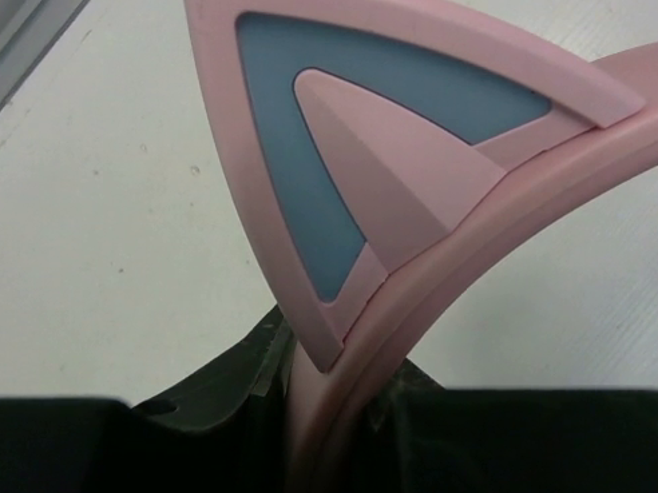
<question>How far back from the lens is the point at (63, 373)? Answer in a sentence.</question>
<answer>In camera coordinates, the point at (63, 373) has a depth of 413 millimetres.</answer>
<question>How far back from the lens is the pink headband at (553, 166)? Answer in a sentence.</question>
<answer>In camera coordinates, the pink headband at (553, 166) has a depth of 64 millimetres.</answer>
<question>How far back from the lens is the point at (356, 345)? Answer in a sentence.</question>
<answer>In camera coordinates, the point at (356, 345) has a depth of 74 millimetres.</answer>
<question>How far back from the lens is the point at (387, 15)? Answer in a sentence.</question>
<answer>In camera coordinates, the point at (387, 15) has a depth of 57 millimetres.</answer>
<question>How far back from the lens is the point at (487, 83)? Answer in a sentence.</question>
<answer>In camera coordinates, the point at (487, 83) has a depth of 62 millimetres.</answer>
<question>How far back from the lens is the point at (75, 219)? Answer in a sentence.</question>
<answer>In camera coordinates, the point at (75, 219) has a depth of 417 millimetres.</answer>
